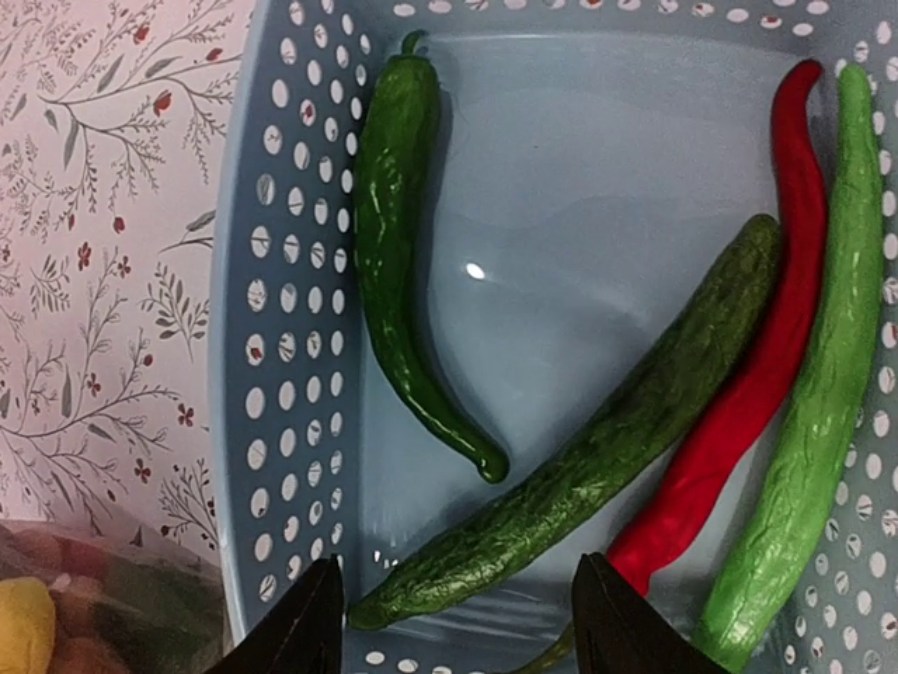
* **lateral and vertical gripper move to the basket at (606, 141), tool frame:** right by 2in, up by 3in
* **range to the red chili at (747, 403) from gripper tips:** 4in
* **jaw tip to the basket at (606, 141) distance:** 6in
